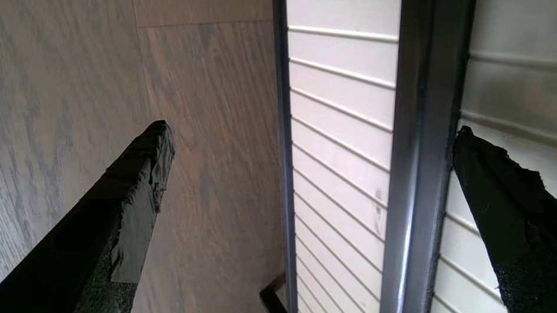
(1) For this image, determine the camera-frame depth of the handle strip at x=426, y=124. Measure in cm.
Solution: 14.2
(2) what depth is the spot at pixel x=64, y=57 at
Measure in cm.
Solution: 31.7
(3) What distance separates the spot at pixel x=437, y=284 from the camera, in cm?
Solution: 16.2
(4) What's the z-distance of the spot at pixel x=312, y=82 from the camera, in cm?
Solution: 24.1
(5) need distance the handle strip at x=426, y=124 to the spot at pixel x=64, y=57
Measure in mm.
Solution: 301
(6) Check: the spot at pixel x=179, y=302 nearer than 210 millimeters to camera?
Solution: no
